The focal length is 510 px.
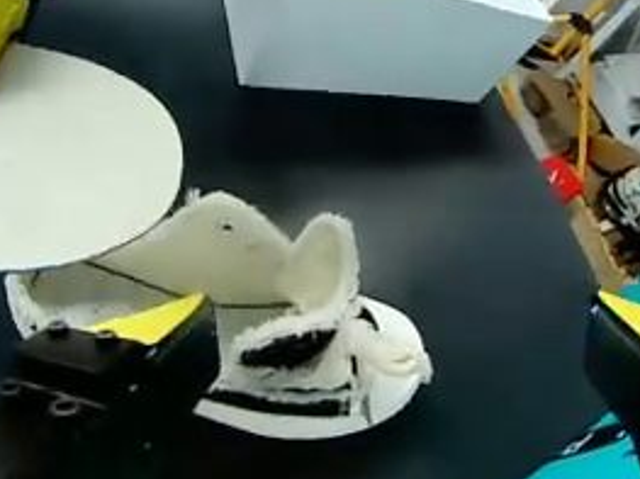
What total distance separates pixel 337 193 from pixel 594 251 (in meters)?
1.500

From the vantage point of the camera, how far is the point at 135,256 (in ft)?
0.930

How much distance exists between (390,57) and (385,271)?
19.7 cm

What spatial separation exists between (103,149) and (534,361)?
1.298 feet

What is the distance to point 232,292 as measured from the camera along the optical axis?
1.013 ft

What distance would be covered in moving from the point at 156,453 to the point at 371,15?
0.383 meters

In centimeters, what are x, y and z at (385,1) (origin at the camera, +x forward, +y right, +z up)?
(37.2, 4.9, 18.8)

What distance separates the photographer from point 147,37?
0.412m

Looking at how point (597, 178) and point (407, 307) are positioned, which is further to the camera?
point (597, 178)

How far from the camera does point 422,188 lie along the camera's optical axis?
18.27 inches

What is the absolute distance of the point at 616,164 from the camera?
6.005 ft

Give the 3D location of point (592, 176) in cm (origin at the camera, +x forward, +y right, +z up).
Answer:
(188.1, 111.3, 22.7)

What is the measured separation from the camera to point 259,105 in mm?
431

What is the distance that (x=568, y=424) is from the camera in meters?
0.400

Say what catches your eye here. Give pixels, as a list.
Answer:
- shoe (251, 324)

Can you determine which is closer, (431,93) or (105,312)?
(105,312)

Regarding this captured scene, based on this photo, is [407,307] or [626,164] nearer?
[407,307]

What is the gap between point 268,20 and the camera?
1.212 ft
